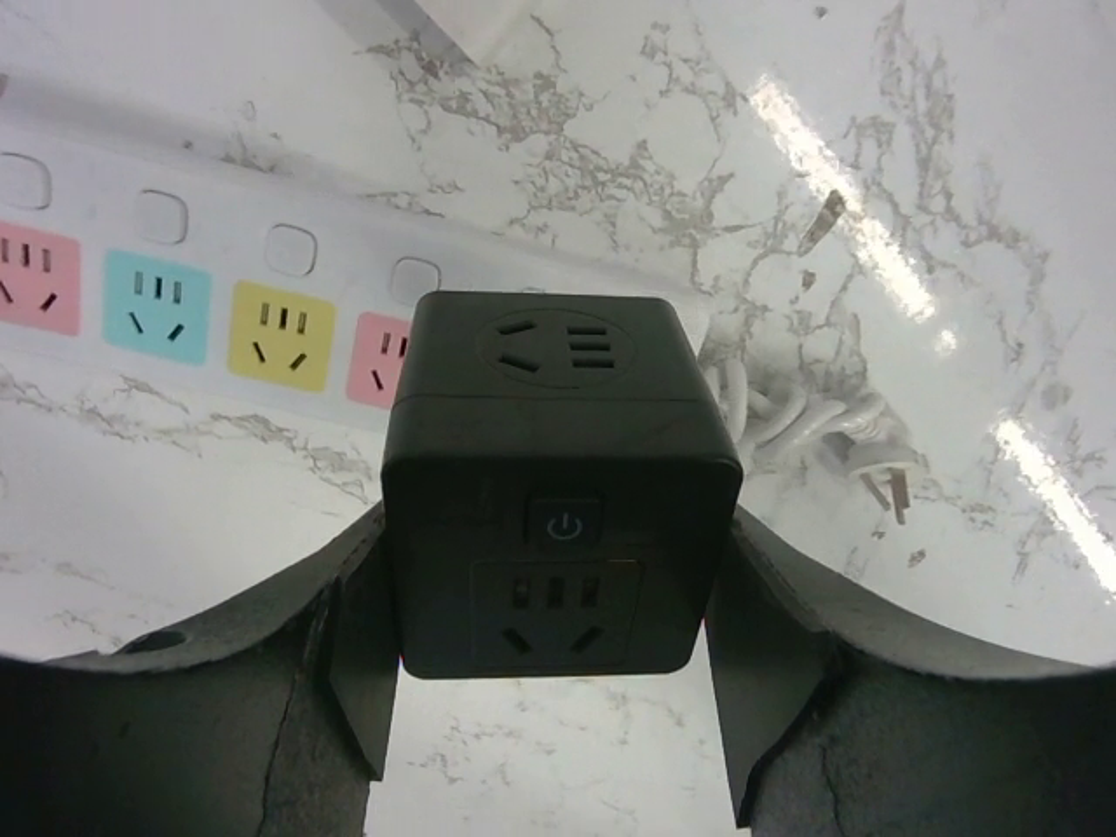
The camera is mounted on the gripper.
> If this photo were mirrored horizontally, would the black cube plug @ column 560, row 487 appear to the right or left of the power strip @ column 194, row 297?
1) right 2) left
2) left
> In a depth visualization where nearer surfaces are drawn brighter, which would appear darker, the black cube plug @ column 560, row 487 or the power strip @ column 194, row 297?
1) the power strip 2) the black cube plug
1) the power strip
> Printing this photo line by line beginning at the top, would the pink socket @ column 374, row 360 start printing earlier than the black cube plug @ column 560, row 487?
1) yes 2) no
1) yes
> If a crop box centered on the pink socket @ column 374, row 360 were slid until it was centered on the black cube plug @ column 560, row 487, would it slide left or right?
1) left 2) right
2) right
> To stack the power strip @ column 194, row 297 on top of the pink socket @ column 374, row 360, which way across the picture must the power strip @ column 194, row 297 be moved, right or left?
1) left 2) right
2) right
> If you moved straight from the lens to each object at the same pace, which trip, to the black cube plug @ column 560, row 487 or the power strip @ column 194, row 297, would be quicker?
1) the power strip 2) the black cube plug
2) the black cube plug
